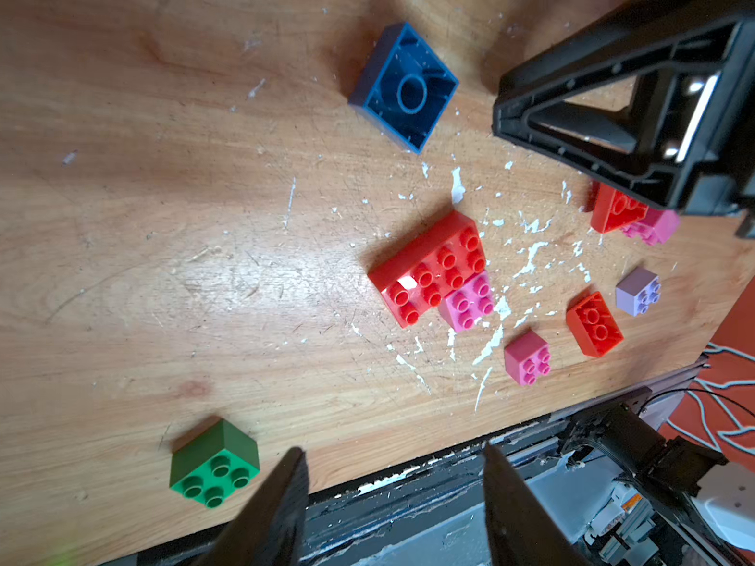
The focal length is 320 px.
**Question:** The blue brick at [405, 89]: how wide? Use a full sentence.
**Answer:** The span of the blue brick at [405, 89] from edge to edge is 3.5 centimetres.

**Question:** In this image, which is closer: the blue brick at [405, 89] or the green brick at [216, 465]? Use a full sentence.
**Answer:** Comparing how far the blue brick at [405, 89] and the green brick at [216, 465] are from the camera, the nearer is the blue brick.

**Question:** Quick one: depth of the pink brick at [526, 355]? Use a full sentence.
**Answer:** From the viewpoint of this photo, the pink brick at [526, 355] is 26.7 centimetres away.

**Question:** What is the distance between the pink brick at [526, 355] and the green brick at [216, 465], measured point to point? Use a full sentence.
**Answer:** In the real scene, the pink brick at [526, 355] and the green brick at [216, 465] are separated by 22.8 centimetres, point to point.

